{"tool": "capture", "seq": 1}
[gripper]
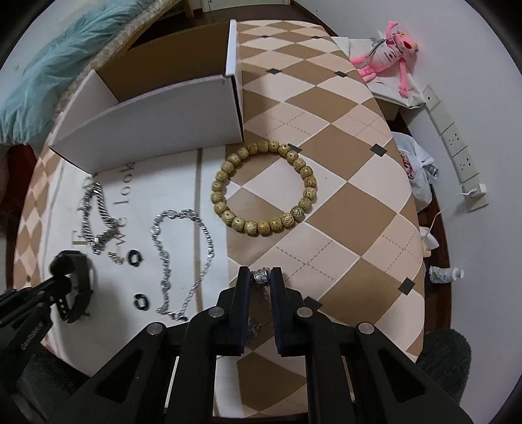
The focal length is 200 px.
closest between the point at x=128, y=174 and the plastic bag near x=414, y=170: the point at x=128, y=174
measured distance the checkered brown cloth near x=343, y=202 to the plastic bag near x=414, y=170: 48.3 cm
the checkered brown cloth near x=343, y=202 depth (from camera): 14.4 cm
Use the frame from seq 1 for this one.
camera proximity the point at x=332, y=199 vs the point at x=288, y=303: the point at x=288, y=303
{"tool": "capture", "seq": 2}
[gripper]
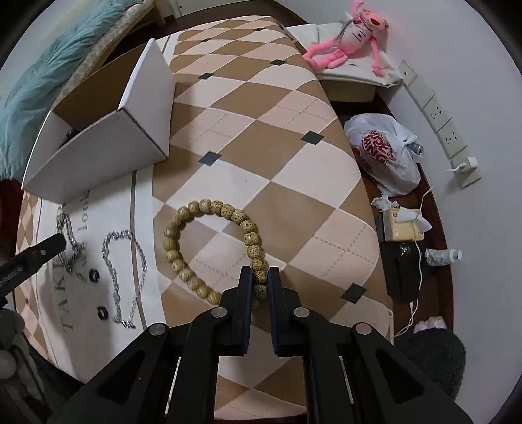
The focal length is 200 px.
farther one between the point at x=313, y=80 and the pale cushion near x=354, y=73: the pale cushion near x=354, y=73
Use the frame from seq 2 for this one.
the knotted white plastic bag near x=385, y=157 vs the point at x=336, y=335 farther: the knotted white plastic bag near x=385, y=157
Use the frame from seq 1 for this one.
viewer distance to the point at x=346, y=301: 12.6 cm
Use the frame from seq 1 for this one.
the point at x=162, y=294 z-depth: 13.2 cm
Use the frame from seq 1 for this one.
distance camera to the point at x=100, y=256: 14.1 cm
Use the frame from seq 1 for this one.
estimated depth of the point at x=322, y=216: 14.2 cm
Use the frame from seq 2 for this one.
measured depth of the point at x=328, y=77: 48.9 cm
